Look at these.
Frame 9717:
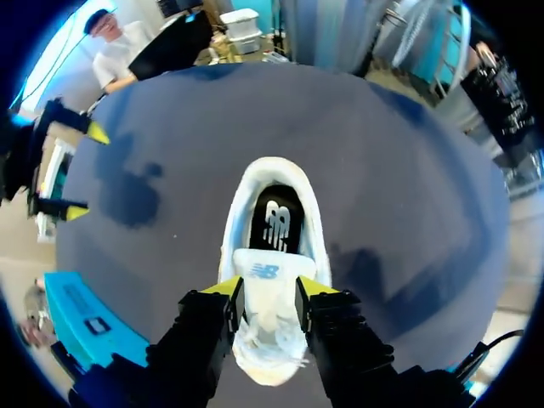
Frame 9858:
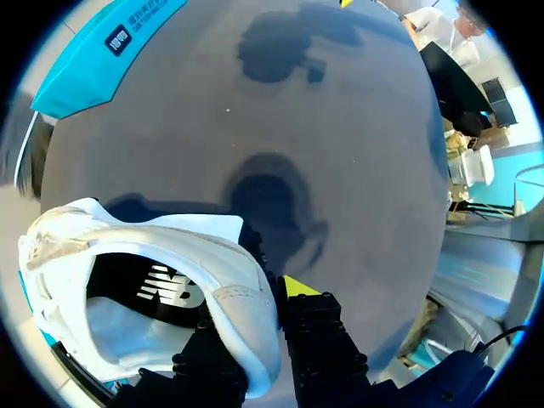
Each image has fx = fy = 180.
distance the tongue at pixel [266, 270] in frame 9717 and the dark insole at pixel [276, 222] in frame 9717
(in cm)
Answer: I'd say 7.0cm.
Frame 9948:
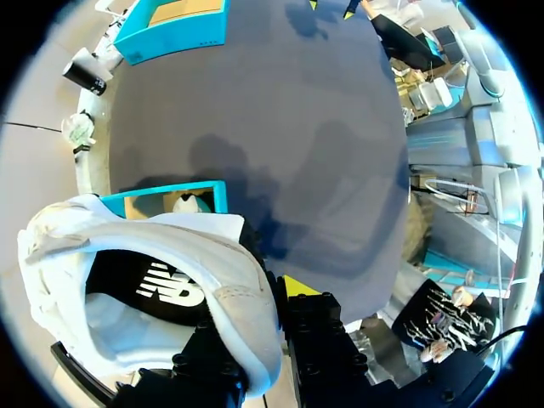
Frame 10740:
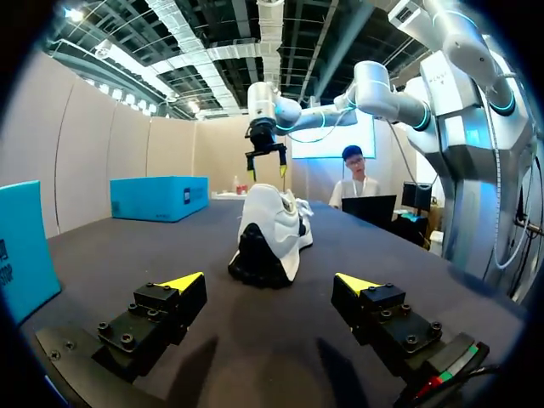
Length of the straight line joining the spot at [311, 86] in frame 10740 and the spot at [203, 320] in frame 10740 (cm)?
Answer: Approximately 596.3cm.
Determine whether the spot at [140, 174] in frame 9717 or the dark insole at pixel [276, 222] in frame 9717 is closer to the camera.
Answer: The dark insole at pixel [276, 222] in frame 9717, by the look of it.
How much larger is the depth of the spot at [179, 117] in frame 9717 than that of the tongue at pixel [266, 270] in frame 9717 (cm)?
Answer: 15.5cm behind.
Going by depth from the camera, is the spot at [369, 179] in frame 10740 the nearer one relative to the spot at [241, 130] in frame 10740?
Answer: Yes
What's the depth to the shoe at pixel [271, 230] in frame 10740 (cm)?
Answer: Its depth is about 20.4cm.
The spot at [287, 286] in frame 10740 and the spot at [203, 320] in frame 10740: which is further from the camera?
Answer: The spot at [287, 286] in frame 10740 sits farther back.
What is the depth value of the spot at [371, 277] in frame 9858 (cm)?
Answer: The camera is 20.7cm from the spot at [371, 277] in frame 9858.
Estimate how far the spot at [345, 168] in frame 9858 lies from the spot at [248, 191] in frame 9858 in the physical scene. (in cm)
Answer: Around 11.9cm, point to point.
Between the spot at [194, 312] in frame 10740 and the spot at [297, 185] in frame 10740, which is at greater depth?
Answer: It's the spot at [297, 185] in frame 10740.
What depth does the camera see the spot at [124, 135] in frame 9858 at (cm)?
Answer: I'd estimate 18.3cm.
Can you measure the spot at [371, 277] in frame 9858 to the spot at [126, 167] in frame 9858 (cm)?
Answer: About 37.2cm apart.
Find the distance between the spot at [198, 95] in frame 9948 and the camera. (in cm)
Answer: About 36.1cm from the camera.
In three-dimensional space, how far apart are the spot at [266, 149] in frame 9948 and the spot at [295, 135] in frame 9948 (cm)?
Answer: About 8.5cm.
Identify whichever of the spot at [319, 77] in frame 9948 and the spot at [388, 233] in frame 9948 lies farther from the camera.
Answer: The spot at [388, 233] in frame 9948 is deeper.
